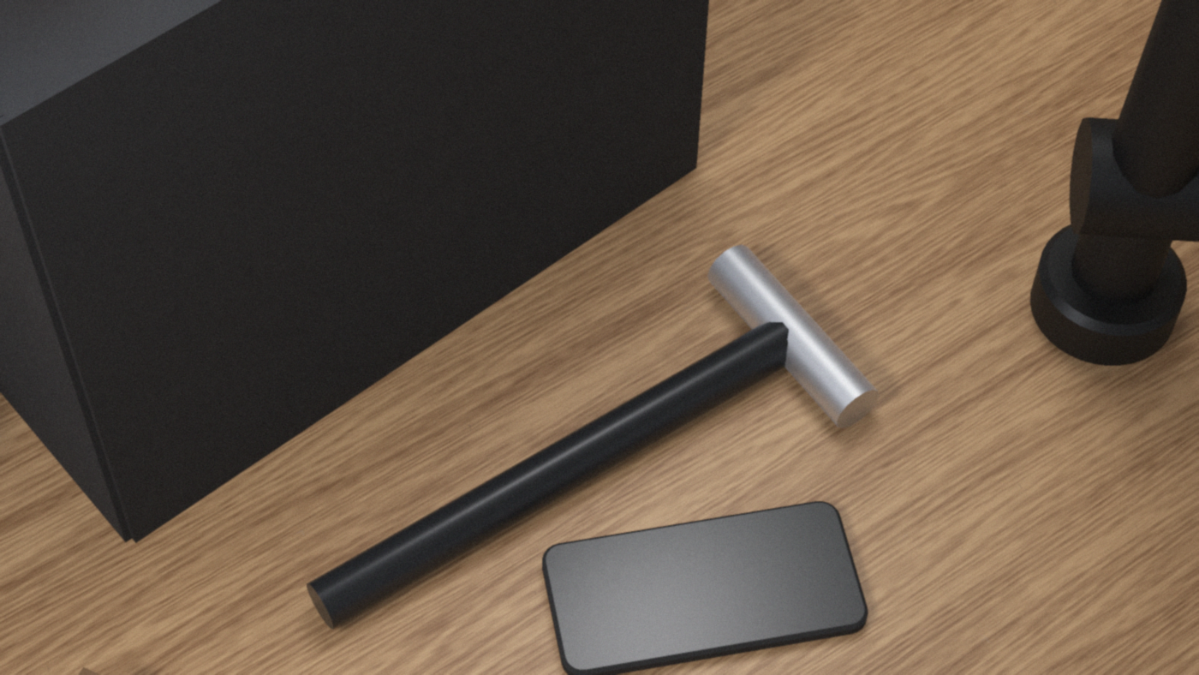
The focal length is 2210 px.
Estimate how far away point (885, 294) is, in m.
1.167
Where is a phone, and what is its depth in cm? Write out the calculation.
Position in the image: (702, 589)
Edges: (551, 614), (854, 564)
Span in the image = √((854 - 551)² + (614 - 564)²) = 307 px
True span ≈ 14.8 cm
Distance = focal length · true span / span in the image = 2210 · 14.8 / 307 = 106.5 cm
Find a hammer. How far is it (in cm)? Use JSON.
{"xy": [614, 437], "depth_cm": 108.5}
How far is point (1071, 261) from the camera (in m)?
1.135
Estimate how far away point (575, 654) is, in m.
1.035
